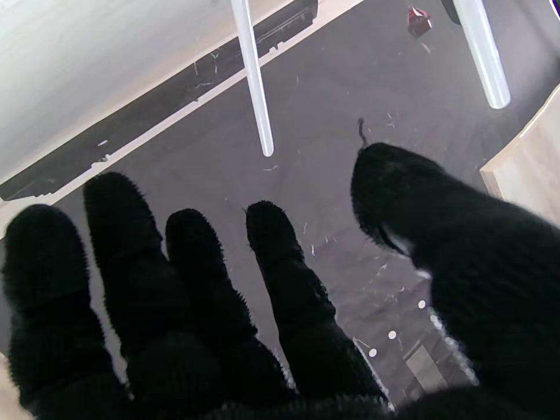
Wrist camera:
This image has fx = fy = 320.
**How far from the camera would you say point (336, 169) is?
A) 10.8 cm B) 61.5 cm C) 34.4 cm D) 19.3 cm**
B

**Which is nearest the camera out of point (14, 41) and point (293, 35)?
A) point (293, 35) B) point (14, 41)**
B

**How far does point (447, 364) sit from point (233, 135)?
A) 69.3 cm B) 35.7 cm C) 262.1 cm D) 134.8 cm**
A

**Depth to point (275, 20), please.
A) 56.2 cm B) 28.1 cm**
A

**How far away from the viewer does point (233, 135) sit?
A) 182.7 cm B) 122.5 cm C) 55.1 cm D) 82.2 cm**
C

